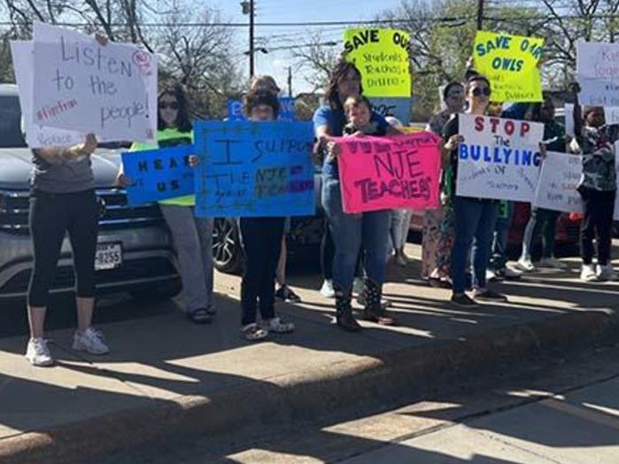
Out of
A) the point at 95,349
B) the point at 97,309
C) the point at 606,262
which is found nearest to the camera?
the point at 95,349

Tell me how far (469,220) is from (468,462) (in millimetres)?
2815

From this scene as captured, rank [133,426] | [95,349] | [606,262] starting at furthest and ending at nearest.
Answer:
[606,262] → [95,349] → [133,426]

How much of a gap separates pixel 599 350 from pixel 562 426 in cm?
193

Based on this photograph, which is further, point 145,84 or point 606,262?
point 606,262

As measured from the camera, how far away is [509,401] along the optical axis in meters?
5.18

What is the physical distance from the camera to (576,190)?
7.98 meters

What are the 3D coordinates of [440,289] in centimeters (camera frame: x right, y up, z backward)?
(120, -52, -759)

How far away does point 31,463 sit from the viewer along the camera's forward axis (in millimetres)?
3897

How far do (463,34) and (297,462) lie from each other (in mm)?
53616

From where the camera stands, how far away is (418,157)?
20.3 feet

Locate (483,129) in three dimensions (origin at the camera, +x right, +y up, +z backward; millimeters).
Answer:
(1447, 852, -6832)

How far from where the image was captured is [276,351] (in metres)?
5.47

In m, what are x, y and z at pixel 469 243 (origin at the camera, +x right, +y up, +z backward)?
(1.30, -0.10, -6.70)

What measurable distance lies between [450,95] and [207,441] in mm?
4189

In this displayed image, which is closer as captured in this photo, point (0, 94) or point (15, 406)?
point (15, 406)

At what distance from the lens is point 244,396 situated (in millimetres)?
4682

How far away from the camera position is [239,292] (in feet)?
24.5

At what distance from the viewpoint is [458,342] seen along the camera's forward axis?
573 cm

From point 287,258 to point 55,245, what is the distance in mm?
3487

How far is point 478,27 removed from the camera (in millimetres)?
40876

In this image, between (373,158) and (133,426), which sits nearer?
(133,426)

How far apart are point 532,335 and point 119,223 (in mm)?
3142
